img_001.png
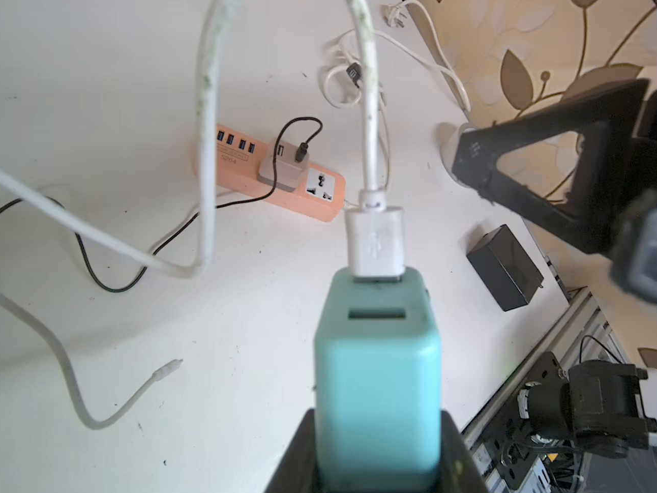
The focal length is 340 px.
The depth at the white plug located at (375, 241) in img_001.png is 89mm.
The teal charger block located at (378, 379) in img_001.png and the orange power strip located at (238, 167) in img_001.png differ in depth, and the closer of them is the teal charger block.
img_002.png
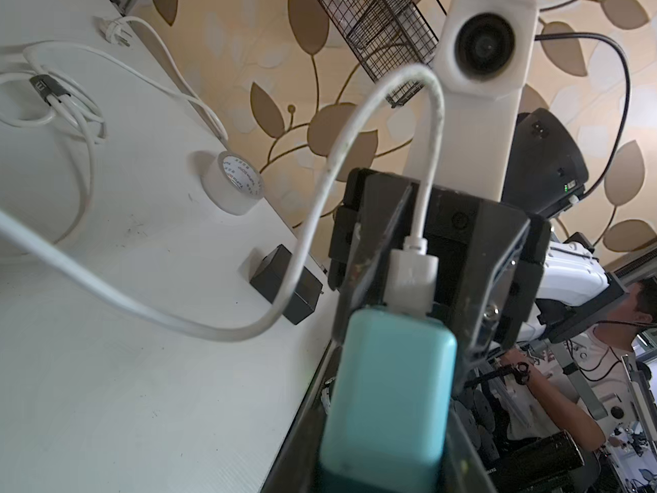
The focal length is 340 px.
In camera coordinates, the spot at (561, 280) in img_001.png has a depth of 639mm.
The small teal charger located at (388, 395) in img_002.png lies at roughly 79mm from the camera.
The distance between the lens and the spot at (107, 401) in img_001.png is 287mm.
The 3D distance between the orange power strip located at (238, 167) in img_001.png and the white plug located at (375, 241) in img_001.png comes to 301mm.
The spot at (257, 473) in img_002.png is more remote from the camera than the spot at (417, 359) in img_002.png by 318mm.
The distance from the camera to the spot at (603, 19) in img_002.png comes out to 495mm.
